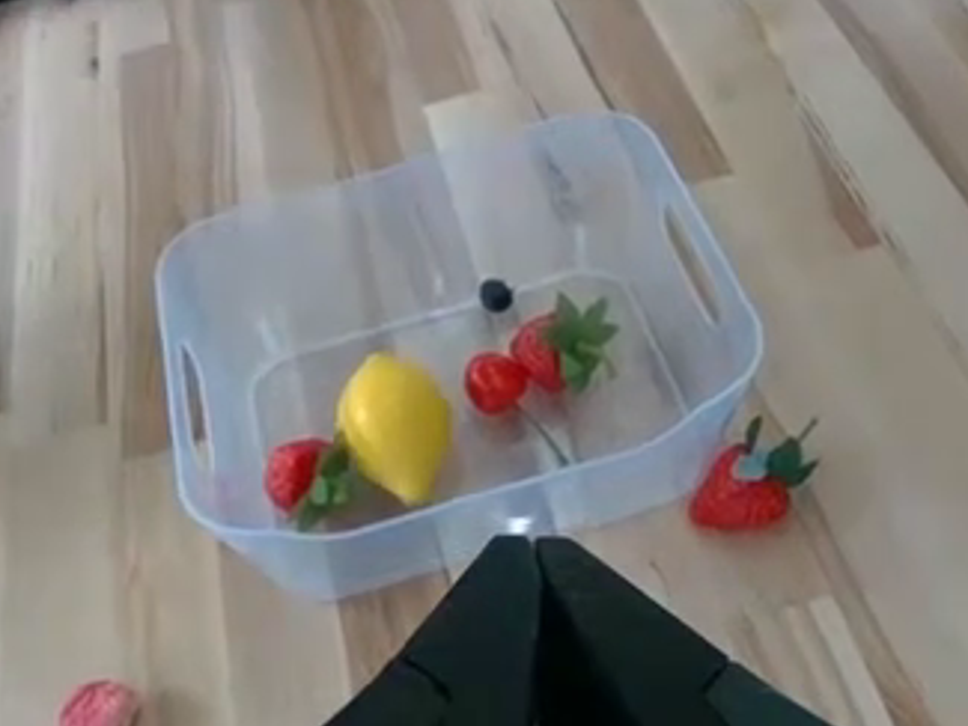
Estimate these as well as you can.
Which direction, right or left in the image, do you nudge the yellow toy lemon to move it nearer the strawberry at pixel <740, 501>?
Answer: right
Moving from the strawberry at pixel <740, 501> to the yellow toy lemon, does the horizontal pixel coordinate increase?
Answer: no
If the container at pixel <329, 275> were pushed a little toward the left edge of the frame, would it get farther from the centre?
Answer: yes
